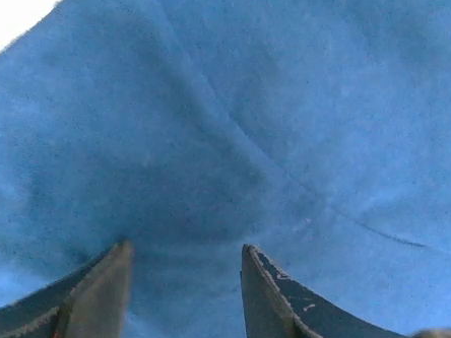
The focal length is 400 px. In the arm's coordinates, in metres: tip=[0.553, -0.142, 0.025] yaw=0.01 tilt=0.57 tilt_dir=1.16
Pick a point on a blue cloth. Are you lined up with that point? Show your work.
Blue cloth: pixel (321, 113)
Where the gripper would land: (180, 243)
Gap right in the picture ≈ 0.053 m
Gap up in the picture ≈ 0.049 m
Picture right, in the arm's axes = (cos(yaw), sin(yaw)) = (cos(0.01), sin(0.01)) = (1.000, 0.010)
Picture up, in the arm's axes = (-sin(yaw), cos(yaw)) = (-0.010, 1.000)
Move = gap right × picture right + gap up × picture up = 0.053 × (1.000, 0.010) + 0.049 × (-0.010, 1.000) = (0.053, 0.050) m
Goal = tip + move = (0.553, -0.142) + (0.053, 0.050) = (0.606, -0.092) m
Distance to move = √(0.053² + 0.050²) = 0.073 m
Lined up (within 0.02 m)? 0.073 ≥ 0.02, so no
